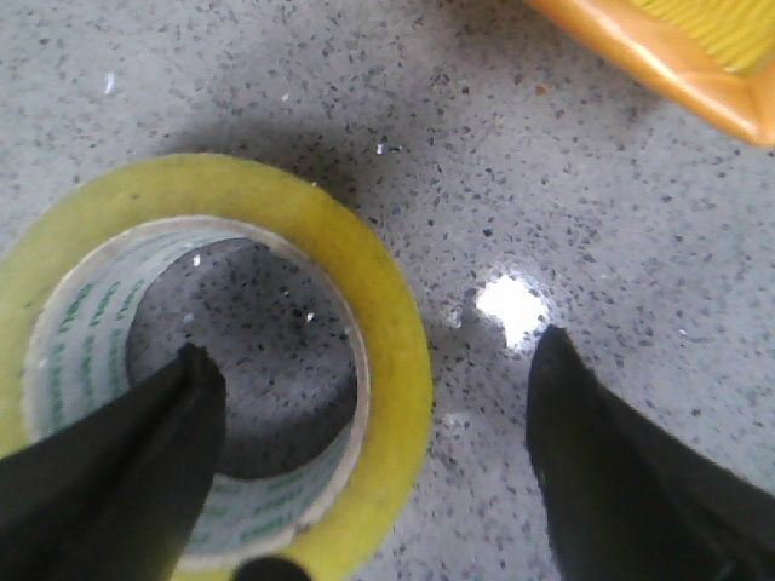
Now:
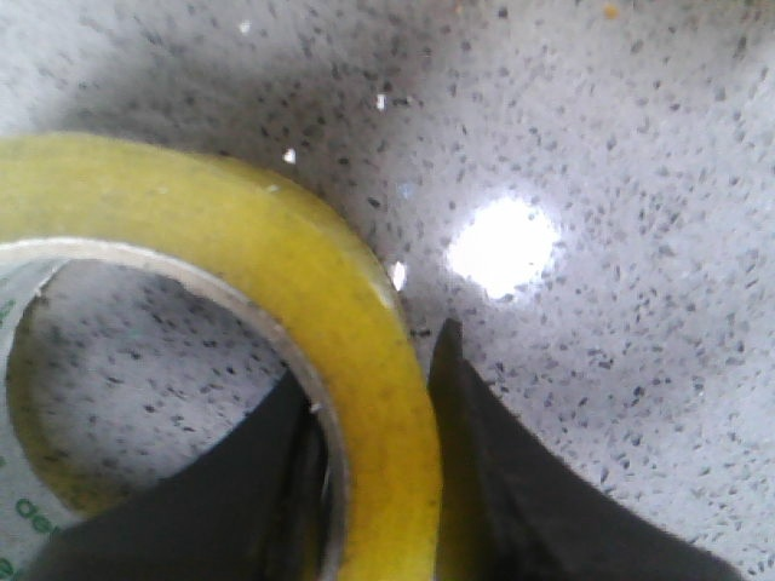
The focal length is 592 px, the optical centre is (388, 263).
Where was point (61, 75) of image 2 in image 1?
[152, 128]
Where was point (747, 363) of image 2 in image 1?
[656, 345]
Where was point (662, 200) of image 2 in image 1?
[583, 220]
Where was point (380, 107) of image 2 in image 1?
[379, 152]
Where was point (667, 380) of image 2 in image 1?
[596, 357]
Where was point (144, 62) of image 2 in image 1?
[212, 119]
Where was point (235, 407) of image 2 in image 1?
[263, 376]
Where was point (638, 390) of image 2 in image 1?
hidden
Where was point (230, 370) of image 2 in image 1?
[260, 347]
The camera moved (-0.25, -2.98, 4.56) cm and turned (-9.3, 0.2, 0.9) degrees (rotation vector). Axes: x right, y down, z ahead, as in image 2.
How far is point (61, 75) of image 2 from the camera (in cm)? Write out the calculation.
In image 1: (152, 128)
Lens distortion: small
Corrected for the turn = (152, 128) rotated by (9.3, -0.2, -0.9) degrees = (134, 26)
Shift in x = 134 - 61 = 73 px
Pixels from centre = 134 - 388 = -254 px
Depth = (focal length * move right - pixels from centre * move ahead) / shift = (592 * (-0.25) - (-254) * 4.56) / 73 = (-148 - (-1158.24)) / 73 = 1010.24 / 73 = 13.8 cm
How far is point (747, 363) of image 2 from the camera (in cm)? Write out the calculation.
In image 1: (656, 345)
Lens distortion: small
Corrected for the turn = (656, 345) rotated by (9.3, -0.2, -0.9) degrees = (652, 244)
Shift in y = 244 - 363 = -119 px
Pixels from centre = 244 - 263 = -19 px
Depth = (focal length * move down - pixels from centre * move ahead) / shift = (592 * (-2.98) - (-19) * 4.56) / (-119) = (-1764.16 - (-86.64)) / (-119) = -1677.52 / (-119) = 14.1 cm
